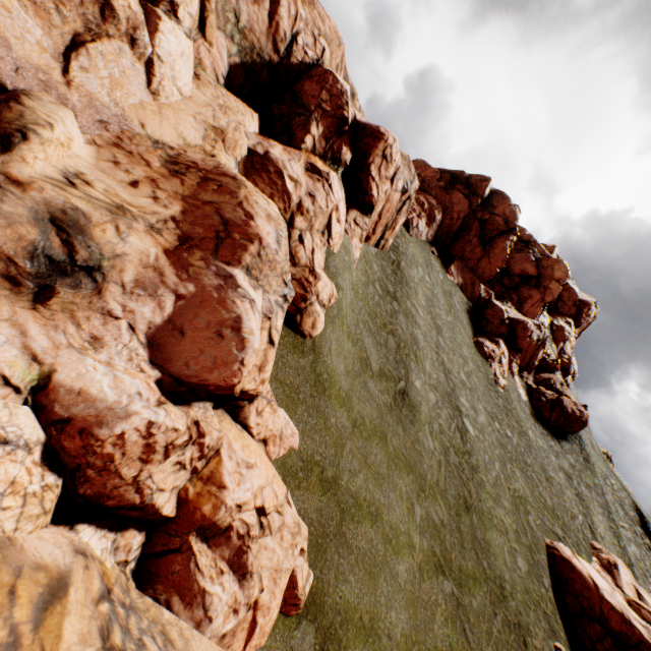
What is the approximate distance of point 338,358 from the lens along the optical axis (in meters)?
15.0

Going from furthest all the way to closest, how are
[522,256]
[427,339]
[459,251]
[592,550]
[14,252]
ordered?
[522,256] → [459,251] → [592,550] → [427,339] → [14,252]

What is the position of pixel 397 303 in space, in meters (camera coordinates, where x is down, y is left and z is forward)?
(-1.54, -5.06, 22.98)

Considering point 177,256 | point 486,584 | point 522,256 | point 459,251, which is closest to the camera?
point 177,256

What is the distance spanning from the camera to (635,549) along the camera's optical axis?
44.1 meters

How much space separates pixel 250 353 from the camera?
23.0ft

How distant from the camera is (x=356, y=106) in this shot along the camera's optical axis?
2244 centimetres

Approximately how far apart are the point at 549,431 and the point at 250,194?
41906 mm

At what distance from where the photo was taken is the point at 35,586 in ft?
13.6

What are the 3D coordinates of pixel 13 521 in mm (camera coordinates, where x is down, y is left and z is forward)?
(2723, 4336, 4527)

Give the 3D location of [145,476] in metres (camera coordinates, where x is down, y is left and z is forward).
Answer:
(2.84, 3.37, 6.11)

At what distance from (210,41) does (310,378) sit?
48.4 ft

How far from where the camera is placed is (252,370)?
8.16 m

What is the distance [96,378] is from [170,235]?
11.6 feet

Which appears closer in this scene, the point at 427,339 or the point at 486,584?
the point at 486,584

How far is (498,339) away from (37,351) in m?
41.1

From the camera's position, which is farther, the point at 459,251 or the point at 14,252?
the point at 459,251

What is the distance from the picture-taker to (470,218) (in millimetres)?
39250

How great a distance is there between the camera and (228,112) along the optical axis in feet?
38.6

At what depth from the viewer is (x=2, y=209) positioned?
16.2 ft

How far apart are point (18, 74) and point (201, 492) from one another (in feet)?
30.8

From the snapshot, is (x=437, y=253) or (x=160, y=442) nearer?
(x=160, y=442)

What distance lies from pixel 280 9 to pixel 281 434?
1946cm
